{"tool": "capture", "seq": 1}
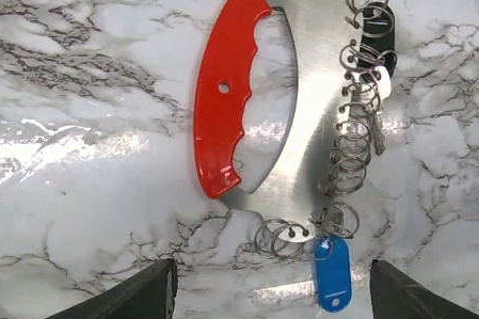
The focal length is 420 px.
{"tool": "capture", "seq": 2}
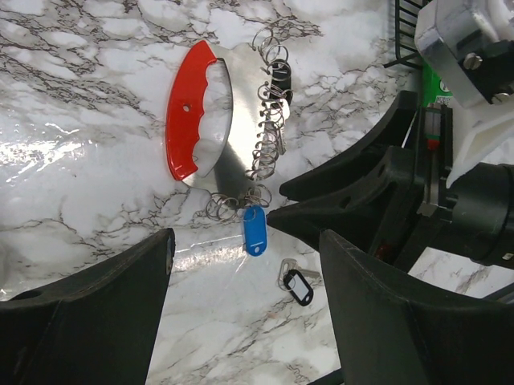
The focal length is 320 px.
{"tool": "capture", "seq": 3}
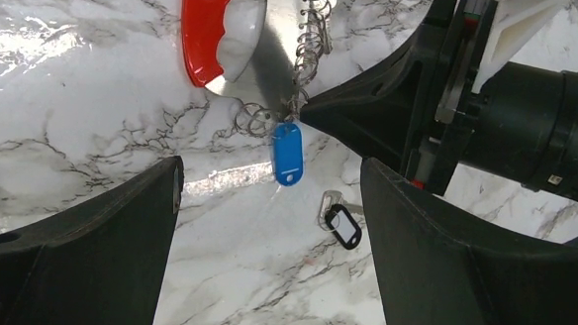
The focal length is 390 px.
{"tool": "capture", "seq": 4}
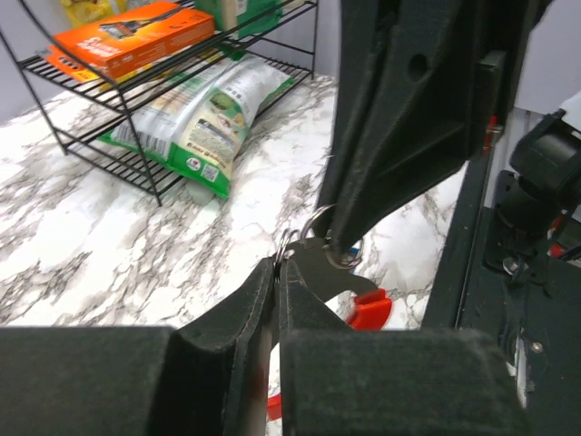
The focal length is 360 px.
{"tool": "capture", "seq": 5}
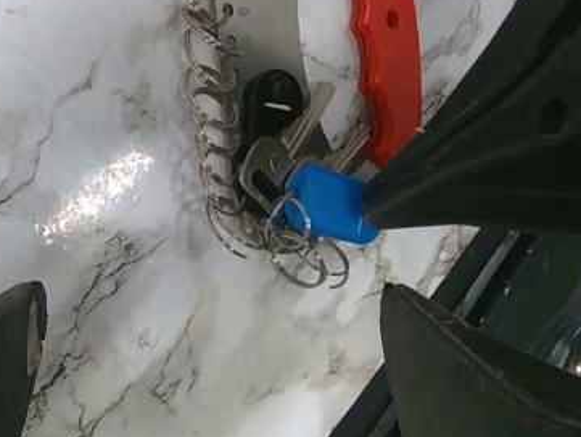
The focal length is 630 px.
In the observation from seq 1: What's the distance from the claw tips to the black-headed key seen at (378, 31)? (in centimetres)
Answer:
17.8 cm
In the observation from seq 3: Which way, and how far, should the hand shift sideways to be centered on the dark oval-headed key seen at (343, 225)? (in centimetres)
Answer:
right: 5.4 cm
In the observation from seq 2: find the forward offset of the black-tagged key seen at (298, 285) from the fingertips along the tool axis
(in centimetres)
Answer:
5.6 cm
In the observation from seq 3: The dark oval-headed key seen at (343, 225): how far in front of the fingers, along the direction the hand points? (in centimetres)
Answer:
5.5 cm
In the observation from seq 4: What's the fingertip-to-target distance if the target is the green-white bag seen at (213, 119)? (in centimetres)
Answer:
36.8 cm
